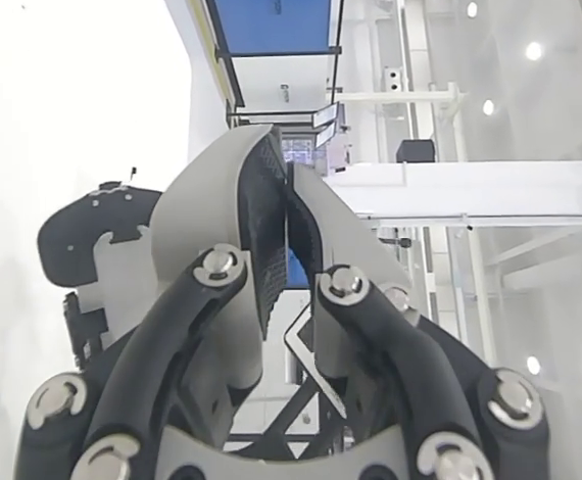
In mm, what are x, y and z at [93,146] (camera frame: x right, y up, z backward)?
(-183, 86, -411)

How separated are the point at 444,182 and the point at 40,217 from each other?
403.0 centimetres

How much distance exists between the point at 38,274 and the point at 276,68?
3643mm

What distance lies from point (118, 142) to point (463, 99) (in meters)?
5.823

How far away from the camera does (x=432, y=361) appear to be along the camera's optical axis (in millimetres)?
80

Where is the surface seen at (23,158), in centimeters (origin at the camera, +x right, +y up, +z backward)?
(-18.5, 5.6, -30.8)

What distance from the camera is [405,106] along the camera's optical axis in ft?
18.773

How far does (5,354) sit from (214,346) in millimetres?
270

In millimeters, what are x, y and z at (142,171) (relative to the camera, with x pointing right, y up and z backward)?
(-178, 83, -539)

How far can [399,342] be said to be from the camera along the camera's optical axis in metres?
0.083

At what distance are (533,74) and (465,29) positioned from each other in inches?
46.01

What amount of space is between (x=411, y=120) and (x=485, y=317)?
248.3 centimetres

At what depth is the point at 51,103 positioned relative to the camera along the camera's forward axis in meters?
0.335

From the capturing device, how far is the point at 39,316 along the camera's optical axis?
0.342 meters

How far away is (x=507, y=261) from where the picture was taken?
531.0 centimetres

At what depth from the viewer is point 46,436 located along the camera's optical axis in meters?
0.078

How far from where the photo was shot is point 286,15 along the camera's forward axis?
3.031 meters

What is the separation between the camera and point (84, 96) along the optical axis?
38.5 cm
